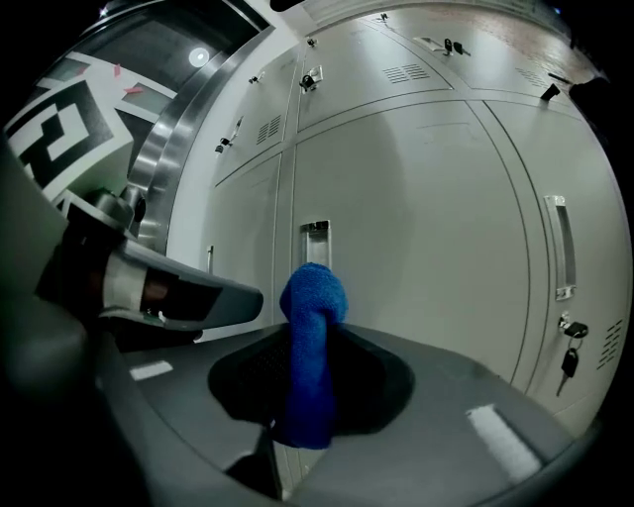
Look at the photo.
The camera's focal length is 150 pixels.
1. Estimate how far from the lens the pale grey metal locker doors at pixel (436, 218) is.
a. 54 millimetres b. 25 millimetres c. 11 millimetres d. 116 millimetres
d.
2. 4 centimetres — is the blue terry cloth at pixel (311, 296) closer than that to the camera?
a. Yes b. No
b.
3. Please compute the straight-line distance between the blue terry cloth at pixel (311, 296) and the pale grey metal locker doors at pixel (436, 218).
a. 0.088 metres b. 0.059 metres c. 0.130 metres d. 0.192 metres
c.
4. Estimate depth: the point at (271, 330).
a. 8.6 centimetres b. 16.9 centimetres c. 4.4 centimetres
a.
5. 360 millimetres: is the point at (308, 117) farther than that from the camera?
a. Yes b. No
b.
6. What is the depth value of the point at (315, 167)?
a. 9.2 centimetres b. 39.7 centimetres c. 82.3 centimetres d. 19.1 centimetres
d.
